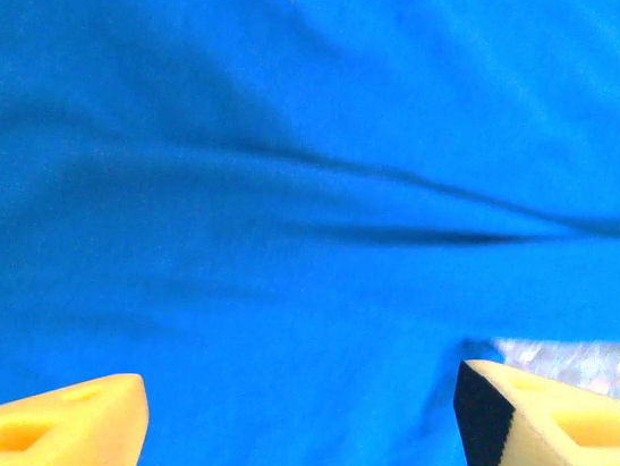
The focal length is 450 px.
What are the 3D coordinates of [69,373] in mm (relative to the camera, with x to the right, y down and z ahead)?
(-75, 44, 137)

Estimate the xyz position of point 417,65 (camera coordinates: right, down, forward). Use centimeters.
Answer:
(4.4, -6.9, 18.2)

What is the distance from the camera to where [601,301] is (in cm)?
22.8

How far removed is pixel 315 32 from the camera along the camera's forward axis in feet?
0.536

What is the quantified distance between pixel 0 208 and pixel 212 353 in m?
0.080

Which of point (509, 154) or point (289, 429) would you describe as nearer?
point (289, 429)

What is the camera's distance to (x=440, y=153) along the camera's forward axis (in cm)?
18.8

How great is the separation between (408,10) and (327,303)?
4.79 inches

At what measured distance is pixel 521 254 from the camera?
0.207 m

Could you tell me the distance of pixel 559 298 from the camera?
217 millimetres

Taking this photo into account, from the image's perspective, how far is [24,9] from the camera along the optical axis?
0.126m

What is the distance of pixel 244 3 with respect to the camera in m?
0.152

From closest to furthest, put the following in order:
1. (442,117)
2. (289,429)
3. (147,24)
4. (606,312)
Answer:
(147,24)
(289,429)
(442,117)
(606,312)

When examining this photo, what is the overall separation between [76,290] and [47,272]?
10 mm

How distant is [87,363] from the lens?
13.9 centimetres

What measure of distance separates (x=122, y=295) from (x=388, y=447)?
12.2 cm

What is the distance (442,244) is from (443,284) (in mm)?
17

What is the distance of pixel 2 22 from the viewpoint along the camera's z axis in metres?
0.124

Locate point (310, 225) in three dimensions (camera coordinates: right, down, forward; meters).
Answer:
(0.000, -0.003, 0.167)

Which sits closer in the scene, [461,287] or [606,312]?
[461,287]

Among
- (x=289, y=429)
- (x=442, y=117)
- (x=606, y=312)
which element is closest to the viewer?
(x=289, y=429)

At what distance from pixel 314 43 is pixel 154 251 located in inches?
3.73

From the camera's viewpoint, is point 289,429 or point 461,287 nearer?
point 289,429
